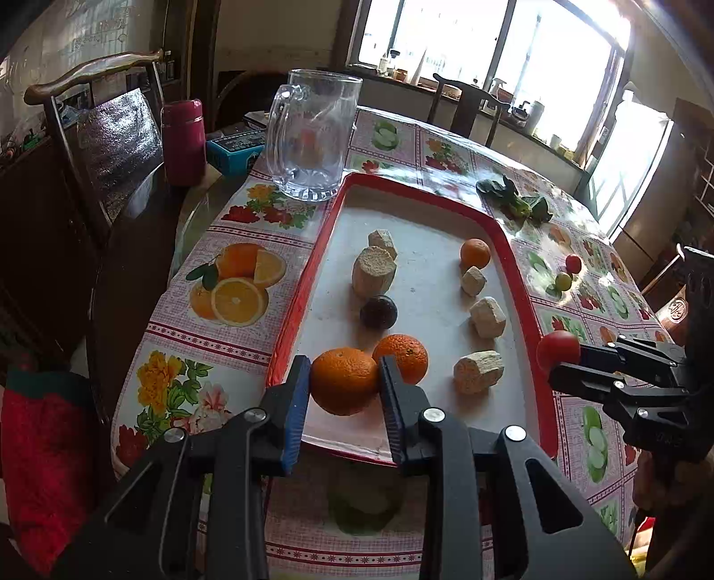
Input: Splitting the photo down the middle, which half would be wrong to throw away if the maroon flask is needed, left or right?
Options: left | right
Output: left
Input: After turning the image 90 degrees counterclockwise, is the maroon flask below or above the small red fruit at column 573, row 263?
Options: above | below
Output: below
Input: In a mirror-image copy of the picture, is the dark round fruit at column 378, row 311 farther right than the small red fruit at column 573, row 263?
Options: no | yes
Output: yes
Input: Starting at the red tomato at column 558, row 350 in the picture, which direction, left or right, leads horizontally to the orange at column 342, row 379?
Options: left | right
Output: left
